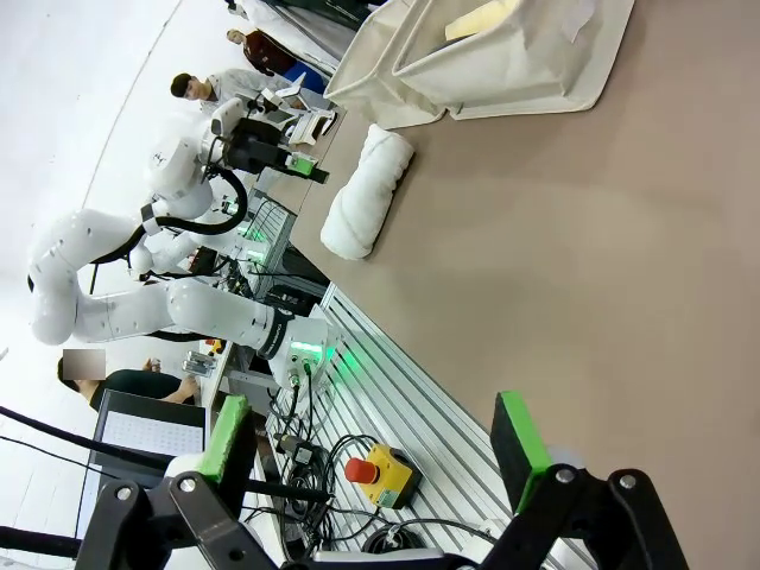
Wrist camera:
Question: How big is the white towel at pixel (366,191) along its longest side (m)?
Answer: 0.208 metres

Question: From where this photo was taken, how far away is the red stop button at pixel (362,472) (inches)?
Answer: 23.7 inches

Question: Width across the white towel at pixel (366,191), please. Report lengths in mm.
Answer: 74 millimetres

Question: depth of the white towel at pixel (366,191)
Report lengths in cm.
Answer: 64.0 centimetres

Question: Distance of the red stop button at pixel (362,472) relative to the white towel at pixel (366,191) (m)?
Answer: 0.420 metres

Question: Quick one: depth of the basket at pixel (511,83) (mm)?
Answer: 402 millimetres

